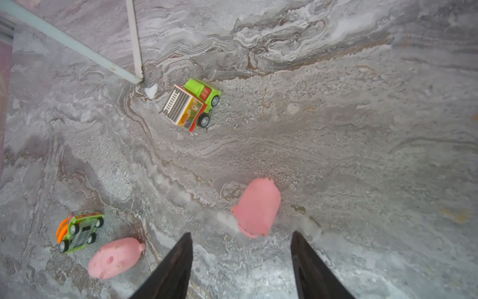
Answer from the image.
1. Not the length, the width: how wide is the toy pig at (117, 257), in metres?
0.031 m
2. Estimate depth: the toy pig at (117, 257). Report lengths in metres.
0.169 m
